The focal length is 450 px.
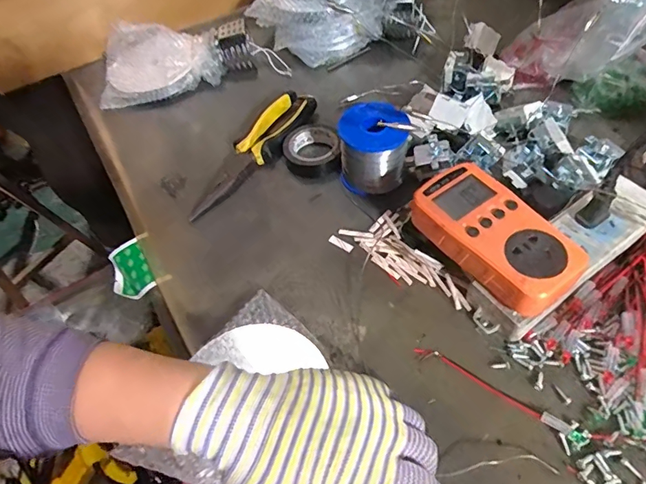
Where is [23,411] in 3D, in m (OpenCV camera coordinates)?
(-0.181, 0.103, 0.278)

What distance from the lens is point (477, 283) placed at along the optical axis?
1.141ft

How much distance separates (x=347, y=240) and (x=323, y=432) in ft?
0.648

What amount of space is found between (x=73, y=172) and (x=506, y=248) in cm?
91.0

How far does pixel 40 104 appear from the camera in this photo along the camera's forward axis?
2.216ft

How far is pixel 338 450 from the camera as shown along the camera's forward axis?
0.248 m

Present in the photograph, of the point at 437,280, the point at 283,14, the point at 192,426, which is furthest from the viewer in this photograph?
the point at 283,14

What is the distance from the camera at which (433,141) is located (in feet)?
1.438

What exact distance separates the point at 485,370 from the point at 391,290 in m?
0.098

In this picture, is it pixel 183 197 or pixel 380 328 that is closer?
pixel 380 328

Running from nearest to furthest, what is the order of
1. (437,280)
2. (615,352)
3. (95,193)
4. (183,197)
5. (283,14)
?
(615,352)
(437,280)
(183,197)
(283,14)
(95,193)

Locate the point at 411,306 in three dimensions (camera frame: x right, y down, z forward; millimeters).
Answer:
(74, 55, 378)

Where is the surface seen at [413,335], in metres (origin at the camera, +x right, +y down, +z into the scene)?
(0.073, 0.075, 0.361)

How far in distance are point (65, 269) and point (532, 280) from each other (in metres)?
1.360

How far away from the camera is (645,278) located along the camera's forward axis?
0.339m

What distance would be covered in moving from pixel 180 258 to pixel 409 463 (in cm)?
26.6

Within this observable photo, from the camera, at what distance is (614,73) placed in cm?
47.3

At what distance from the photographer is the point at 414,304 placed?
37.9 cm

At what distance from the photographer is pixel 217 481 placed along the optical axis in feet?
0.943

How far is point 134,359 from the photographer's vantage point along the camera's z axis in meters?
0.295

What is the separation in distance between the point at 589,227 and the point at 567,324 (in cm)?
8.6

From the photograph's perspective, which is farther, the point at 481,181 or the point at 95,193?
the point at 95,193

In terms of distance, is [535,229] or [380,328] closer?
[535,229]
